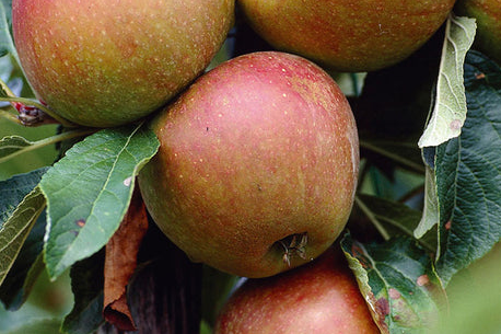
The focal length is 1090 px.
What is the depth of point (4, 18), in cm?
36.4
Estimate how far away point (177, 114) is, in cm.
31.9
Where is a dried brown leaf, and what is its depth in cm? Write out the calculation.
Location: (123, 264)
Endpoints: (113, 324), (136, 189)
Apparent size = √((136 - 113)² + (324 - 189)²) = 137 px
Real size ≈ 4.2 cm
Depth = focal length · real size / apparent size = 1090 · 4.2 / 137 = 33.4 cm
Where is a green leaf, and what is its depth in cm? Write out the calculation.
Location: (482, 170)
Endpoints: (445, 281), (496, 65)
Apparent size = √((496 - 445)² + (281 - 65)²) = 222 px
Real size ≈ 6.9 cm
Depth = focal length · real size / apparent size = 1090 · 6.9 / 222 = 33.9 cm
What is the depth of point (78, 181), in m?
0.299
